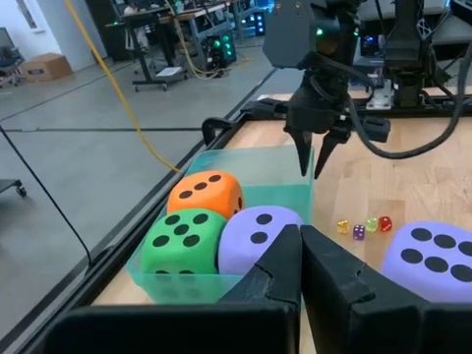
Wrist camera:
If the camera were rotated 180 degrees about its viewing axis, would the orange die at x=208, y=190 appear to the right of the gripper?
yes
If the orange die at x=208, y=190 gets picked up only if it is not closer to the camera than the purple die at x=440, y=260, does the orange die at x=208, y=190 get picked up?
yes
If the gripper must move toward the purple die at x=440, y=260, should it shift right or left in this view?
right
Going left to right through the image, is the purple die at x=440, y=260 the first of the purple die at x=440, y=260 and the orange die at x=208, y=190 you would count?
no
